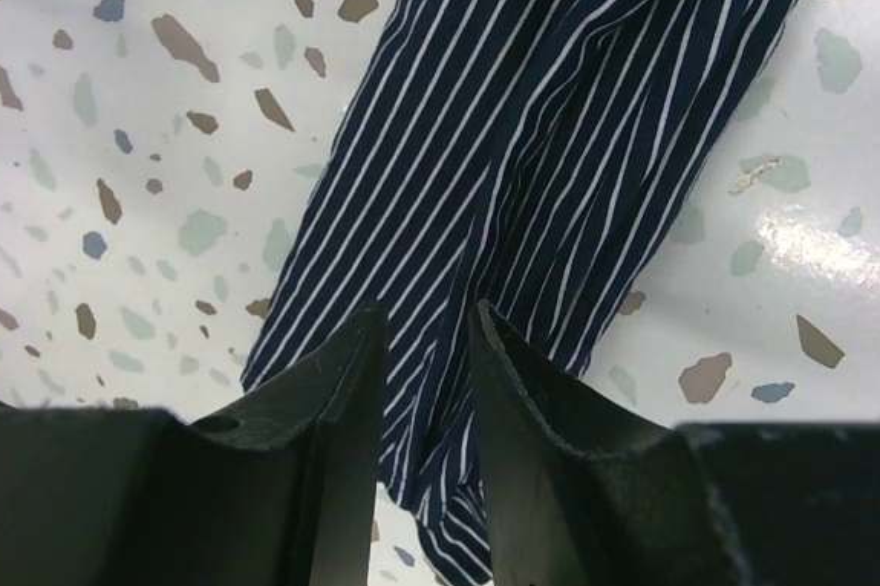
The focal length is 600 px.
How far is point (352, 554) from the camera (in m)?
0.09
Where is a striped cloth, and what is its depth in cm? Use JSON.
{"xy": [591, 11], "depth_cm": 13.0}
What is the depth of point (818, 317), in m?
0.17
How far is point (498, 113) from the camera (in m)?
0.16
